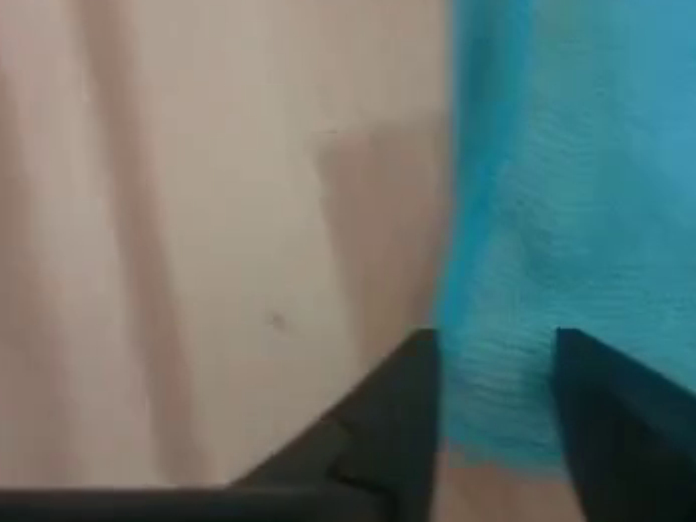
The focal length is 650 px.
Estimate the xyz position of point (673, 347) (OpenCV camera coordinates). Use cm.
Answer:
(6.0, 1.6, 11.2)

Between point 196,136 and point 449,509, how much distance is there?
0.091 metres

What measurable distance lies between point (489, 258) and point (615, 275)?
2.4 cm

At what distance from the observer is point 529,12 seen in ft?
0.405

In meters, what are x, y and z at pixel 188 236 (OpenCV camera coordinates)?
(-0.032, -0.005, 0.138)

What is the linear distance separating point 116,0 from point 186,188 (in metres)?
0.045

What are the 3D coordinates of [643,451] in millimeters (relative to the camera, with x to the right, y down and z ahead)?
(32, 21, 68)

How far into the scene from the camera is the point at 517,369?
116mm

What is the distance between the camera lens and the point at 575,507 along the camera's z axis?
4.79 inches

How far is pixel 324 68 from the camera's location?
0.137 meters

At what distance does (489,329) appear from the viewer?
118mm

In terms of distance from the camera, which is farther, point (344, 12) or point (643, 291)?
point (344, 12)

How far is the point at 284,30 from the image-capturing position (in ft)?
0.455

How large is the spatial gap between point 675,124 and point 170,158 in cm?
10.2

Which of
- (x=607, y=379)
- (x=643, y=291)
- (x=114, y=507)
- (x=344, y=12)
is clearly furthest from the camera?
(x=344, y=12)

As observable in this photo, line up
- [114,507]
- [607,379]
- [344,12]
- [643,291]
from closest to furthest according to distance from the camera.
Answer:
1. [114,507]
2. [607,379]
3. [643,291]
4. [344,12]

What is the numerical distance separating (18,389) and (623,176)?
128 millimetres

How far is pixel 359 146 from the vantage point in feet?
0.440

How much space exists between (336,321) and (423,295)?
1.8 centimetres

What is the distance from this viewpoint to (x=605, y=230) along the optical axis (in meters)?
0.117

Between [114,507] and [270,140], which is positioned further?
[270,140]

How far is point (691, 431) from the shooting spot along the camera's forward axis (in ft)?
0.215

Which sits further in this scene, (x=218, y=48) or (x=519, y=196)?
(x=218, y=48)
